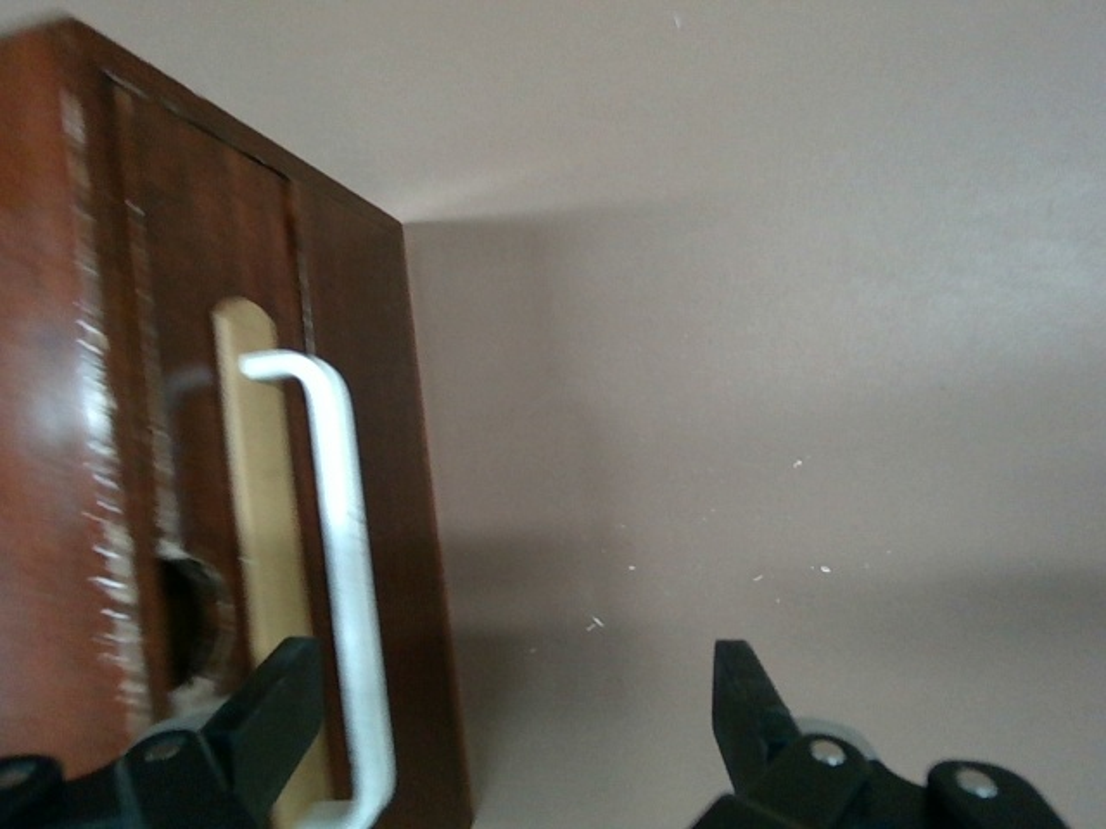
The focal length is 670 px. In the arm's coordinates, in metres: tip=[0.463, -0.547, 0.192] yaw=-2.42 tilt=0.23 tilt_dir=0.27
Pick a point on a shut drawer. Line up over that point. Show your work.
Shut drawer: at (208, 399)
Spot straight below the gripper: (619, 540)
Error right in the image ≈ -0.106 m
Error up in the image ≈ 0.070 m
Image right, in the arm's axes = (cos(yaw), sin(yaw)) = (cos(-2.42), sin(-2.42)) = (-0.751, -0.661)
Image up, in the arm's axes = (-sin(yaw), cos(yaw)) = (0.661, -0.751)
Move = error right × image right + error up × image up = -0.106 × (-0.751, -0.661) + 0.070 × (0.661, -0.751) = (0.126, 0.017) m
Target = tip + move = (0.463, -0.547) + (0.126, 0.017) = (0.589, -0.530) m
Length of the move = √(0.126² + 0.017²) = 0.127 m
Lined up to begin with (within 0.02 m)? 0.127 ≥ 0.02, so no
